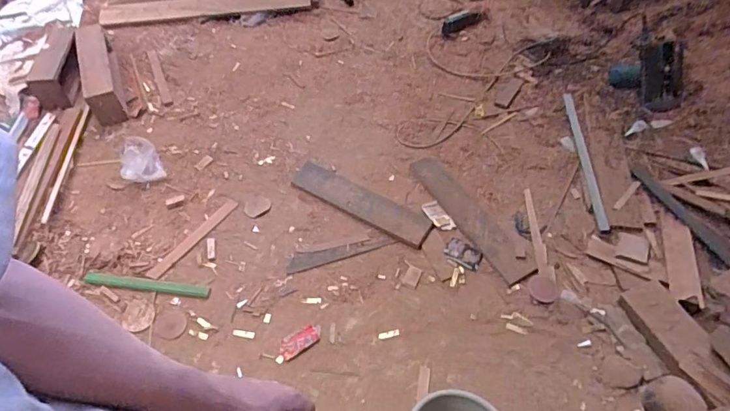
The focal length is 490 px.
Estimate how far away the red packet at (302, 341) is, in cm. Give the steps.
Edges: (279, 354), (320, 327)
True size ≈ 14.2 cm
Size in pixels = √((320 − 279)² + (354 − 327)²) = 49 px
Distance from the camera = focal length × true size / size in pixels = 490 × 14.2 / 49 = 142.0 cm
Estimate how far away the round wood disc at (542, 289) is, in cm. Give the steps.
Edges: (527, 289), (558, 289)
True size ≈ 9.2 cm
Size in pixels = 558 − 527 = 31 px
Distance from the camera = focal length × true size / size in pixels = 490 × 9.2 / 31 = 145.4 cm
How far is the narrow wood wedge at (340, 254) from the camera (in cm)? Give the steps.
Edges: (286, 267), (395, 240)
True size ≈ 35.8 cm
Size in pixels = √((395 − 286)² + (267 − 240)²) = 112 px
Distance from the camera = focal length × true size / size in pixels = 490 × 35.8 / 112 = 156.6 cm
